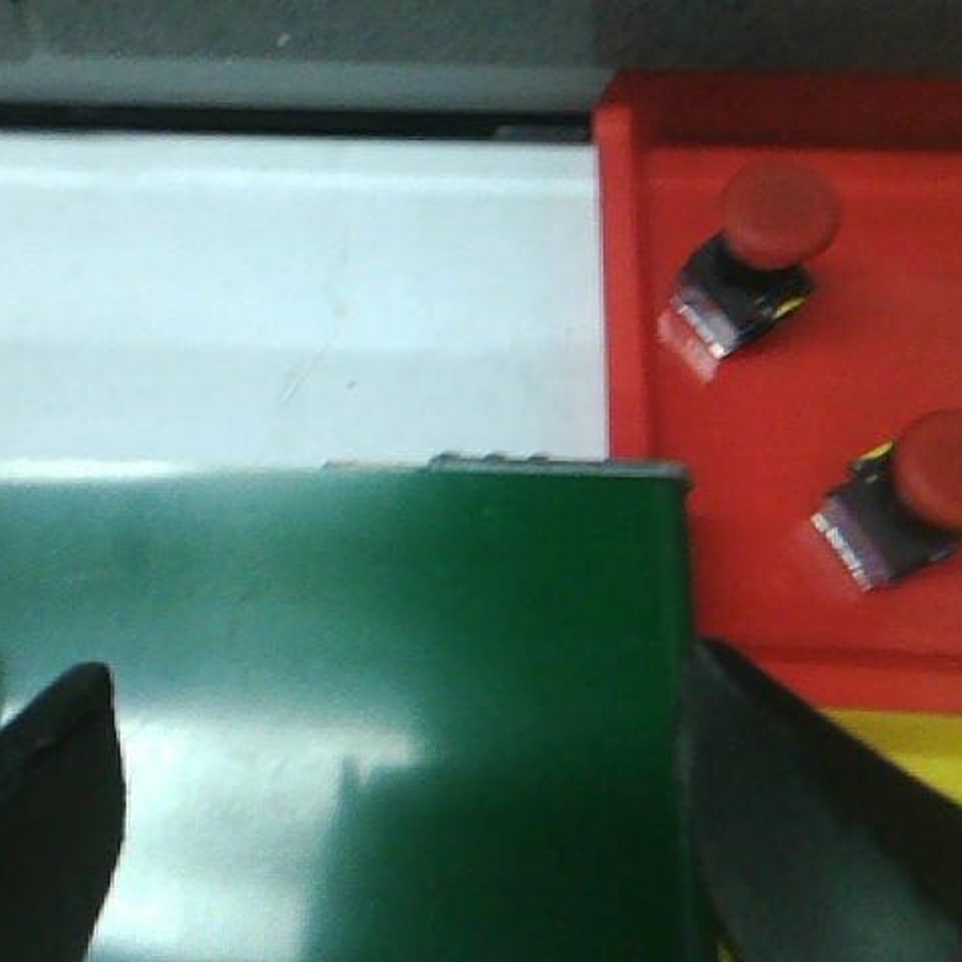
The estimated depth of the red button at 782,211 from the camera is 12.5 in.
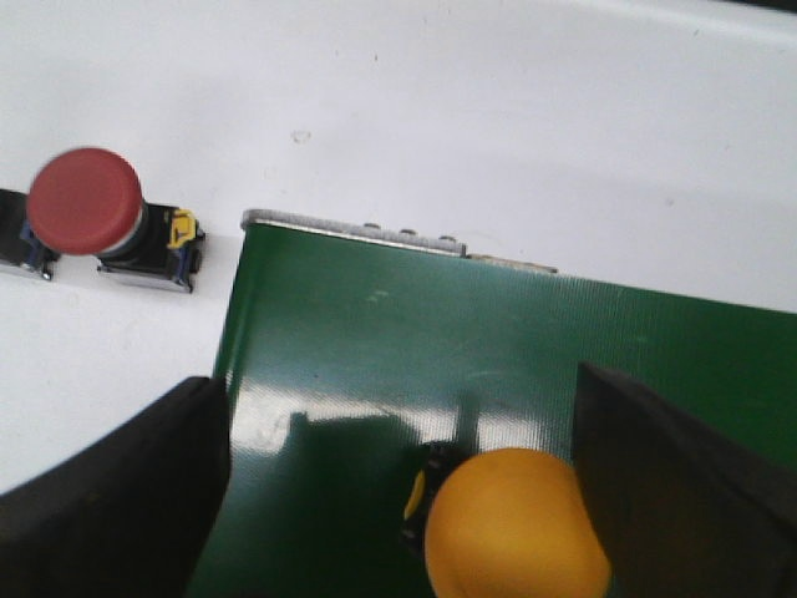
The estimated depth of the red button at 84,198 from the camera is 8.2 in.
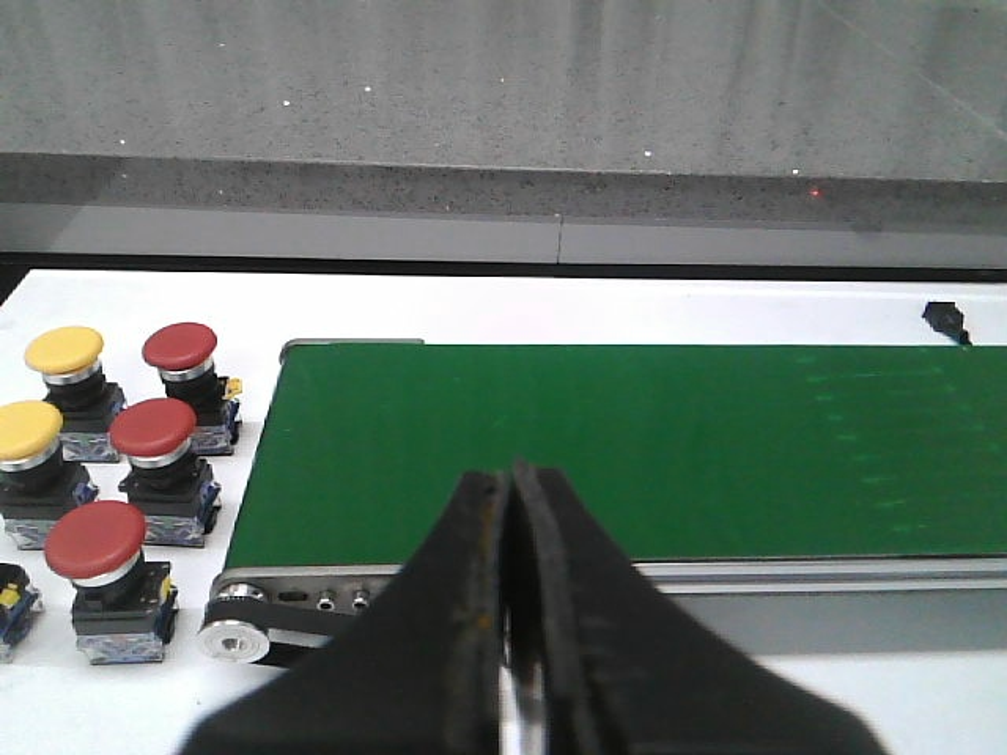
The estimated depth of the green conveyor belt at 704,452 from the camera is 14.8 in.
